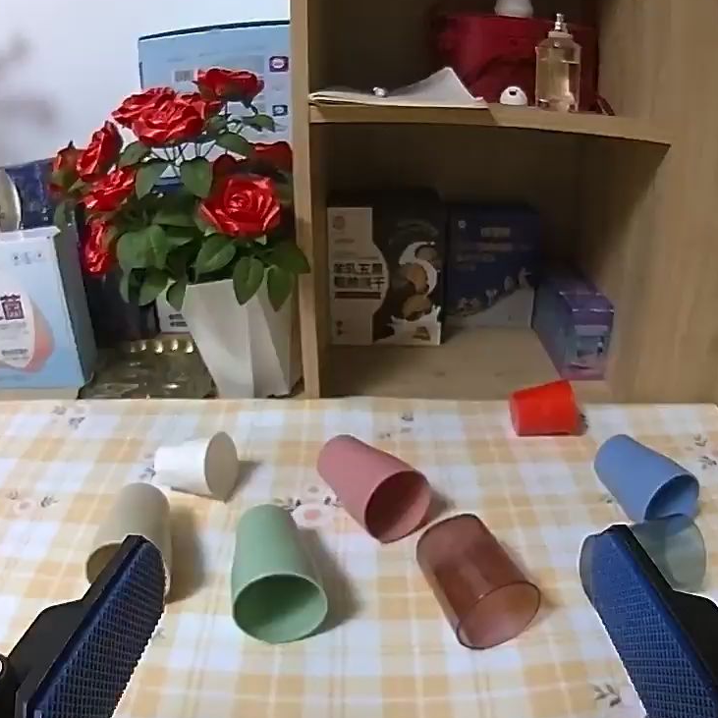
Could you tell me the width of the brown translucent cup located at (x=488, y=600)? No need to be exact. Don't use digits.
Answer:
six centimetres
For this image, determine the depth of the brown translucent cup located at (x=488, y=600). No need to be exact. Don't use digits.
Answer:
forty-three centimetres
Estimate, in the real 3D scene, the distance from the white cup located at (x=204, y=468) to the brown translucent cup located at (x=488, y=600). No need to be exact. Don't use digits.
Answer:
twenty-nine centimetres
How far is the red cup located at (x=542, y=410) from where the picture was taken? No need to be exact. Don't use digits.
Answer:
sixty-seven centimetres
